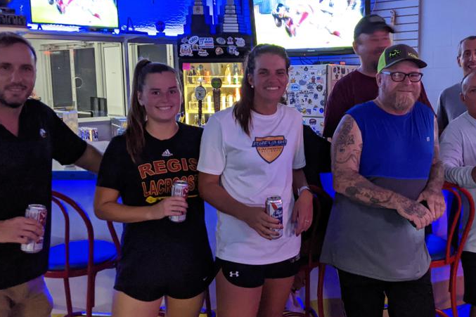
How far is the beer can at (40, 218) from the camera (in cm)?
189.0
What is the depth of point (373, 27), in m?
2.847
